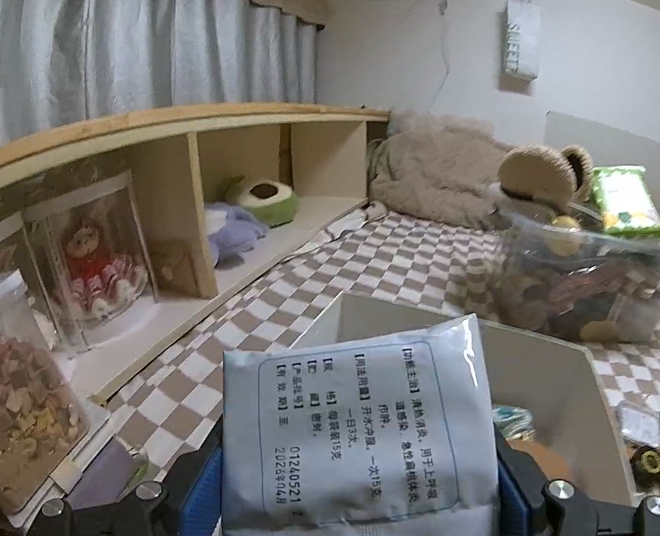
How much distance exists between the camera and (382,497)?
71mm

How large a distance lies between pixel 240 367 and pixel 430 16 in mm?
1378

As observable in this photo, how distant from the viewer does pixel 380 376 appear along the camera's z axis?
91 millimetres

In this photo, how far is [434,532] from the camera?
6.5 cm

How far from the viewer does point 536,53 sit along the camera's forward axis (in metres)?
0.89

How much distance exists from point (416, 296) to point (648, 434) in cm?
41.0

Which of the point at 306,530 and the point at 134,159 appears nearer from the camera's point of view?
the point at 306,530

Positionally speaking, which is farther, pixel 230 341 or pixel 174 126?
pixel 230 341

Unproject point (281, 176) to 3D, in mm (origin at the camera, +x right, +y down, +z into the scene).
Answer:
(-146, -280, 1065)

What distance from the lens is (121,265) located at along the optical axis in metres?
0.44

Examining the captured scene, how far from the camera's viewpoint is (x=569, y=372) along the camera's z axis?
27.9 centimetres

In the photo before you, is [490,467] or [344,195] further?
[344,195]

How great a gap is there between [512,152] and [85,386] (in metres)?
0.62

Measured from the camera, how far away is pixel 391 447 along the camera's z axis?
7.8 centimetres

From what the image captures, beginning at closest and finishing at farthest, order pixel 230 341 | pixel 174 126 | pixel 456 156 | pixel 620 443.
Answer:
pixel 620 443 → pixel 174 126 → pixel 230 341 → pixel 456 156

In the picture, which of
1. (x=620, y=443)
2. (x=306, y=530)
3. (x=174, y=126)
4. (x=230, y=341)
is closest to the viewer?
(x=306, y=530)

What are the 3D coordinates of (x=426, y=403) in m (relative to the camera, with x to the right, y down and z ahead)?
(0.024, 0.034, 0.084)

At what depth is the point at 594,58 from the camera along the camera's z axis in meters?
0.84

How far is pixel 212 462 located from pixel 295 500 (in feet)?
0.08

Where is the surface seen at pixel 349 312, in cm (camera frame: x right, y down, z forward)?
(1.9, 4.2, 34.4)

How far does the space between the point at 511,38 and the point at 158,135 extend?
110.2 cm

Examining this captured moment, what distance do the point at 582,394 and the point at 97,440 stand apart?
41.8 centimetres

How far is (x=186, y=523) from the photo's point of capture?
59mm
